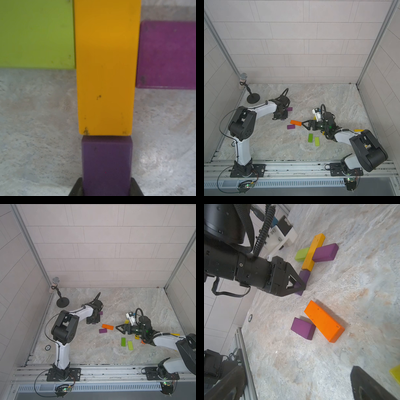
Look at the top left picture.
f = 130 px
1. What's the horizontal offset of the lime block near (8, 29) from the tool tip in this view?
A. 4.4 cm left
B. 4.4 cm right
A
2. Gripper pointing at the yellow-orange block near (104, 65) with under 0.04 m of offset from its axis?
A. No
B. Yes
A
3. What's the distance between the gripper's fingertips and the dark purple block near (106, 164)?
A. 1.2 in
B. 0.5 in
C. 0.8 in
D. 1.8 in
A
